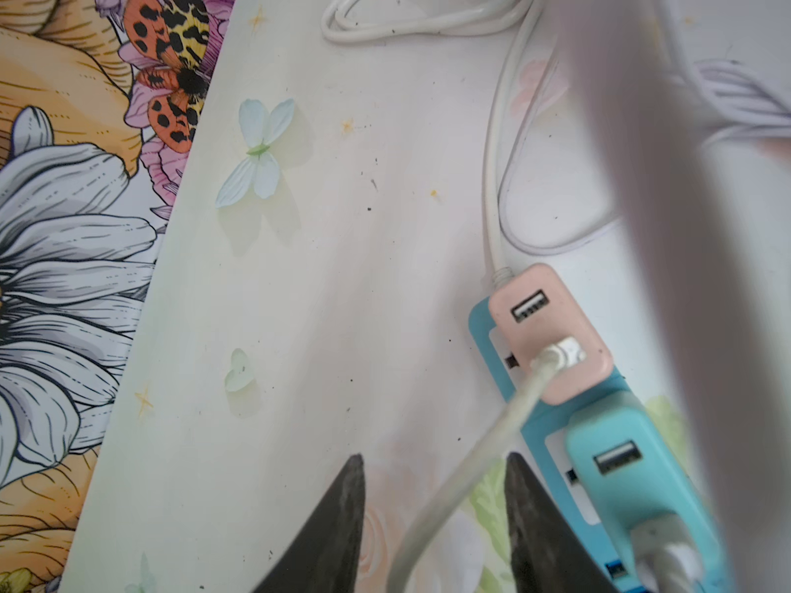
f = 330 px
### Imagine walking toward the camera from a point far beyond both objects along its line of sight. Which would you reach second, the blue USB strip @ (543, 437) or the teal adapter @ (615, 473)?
the teal adapter

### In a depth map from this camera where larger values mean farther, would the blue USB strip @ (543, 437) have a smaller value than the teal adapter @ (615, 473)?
no

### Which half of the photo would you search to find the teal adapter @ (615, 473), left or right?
right

